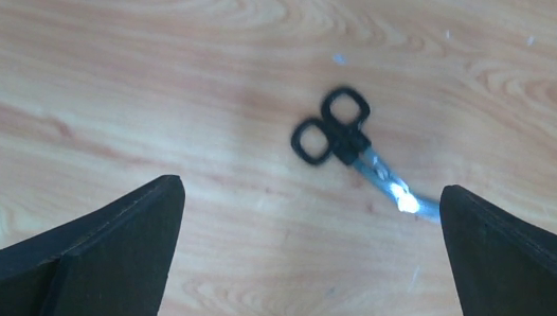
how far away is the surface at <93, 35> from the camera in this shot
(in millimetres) 319 mm
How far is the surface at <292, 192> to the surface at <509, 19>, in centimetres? 20.5 cm
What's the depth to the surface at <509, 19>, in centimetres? 32.1 cm
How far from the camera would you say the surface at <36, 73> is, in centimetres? 32.2 cm
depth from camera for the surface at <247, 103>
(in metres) 0.326 m
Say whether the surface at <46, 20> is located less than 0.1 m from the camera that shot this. no
